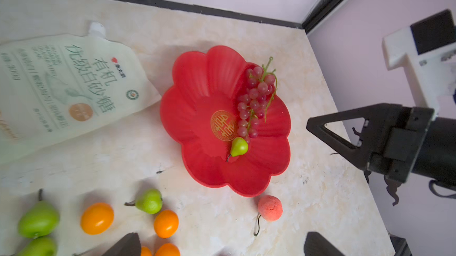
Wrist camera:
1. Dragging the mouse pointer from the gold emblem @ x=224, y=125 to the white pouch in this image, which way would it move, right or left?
left
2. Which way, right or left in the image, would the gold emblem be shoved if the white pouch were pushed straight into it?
right
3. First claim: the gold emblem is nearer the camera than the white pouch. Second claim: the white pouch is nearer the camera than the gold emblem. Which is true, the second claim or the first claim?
the second claim
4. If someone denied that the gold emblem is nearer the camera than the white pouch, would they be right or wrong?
right
